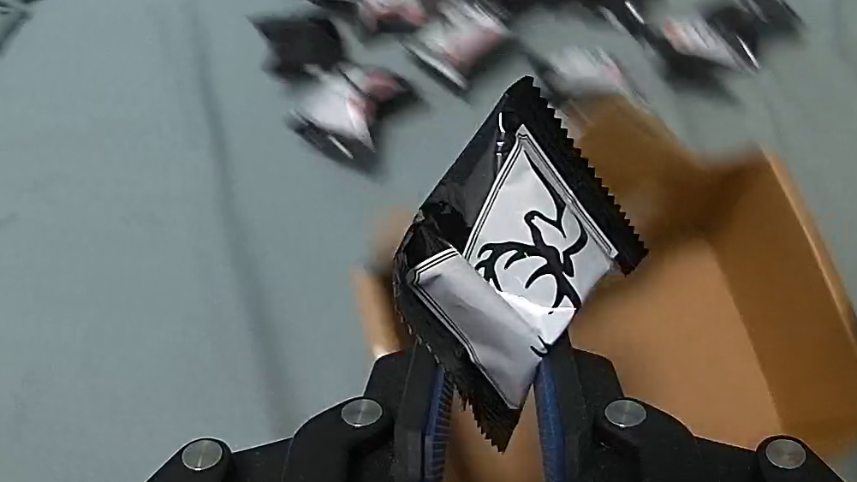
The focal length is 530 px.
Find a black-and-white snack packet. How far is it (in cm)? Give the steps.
Position in the image: (507, 247)
Opposite edges: (426, 199), (578, 309)
Size in the image = √((578 - 426)² + (309 - 199)²) = 188 px
Physical size ≈ 3.4 cm
Depth = focal length · physical size / size in the image = 530 · 3.4 / 188 = 9.6 cm
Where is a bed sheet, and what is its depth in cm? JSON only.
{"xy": [126, 267], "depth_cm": 26.1}
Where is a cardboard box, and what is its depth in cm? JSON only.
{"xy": [735, 332], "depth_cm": 24.0}
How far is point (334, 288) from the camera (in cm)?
25.8
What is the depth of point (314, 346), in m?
0.242
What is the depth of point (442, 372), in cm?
8.9
